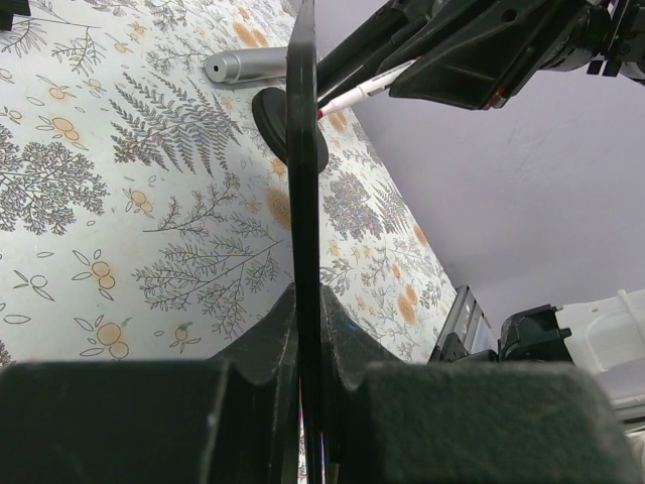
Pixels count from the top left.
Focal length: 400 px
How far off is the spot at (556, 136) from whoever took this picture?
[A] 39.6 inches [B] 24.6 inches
B
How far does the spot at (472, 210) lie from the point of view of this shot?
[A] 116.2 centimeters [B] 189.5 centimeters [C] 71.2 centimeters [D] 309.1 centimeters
C
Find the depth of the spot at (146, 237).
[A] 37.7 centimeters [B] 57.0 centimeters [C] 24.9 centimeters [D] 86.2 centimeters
C
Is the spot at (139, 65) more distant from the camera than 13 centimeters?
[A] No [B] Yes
B
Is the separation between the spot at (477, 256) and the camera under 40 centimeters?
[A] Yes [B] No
B
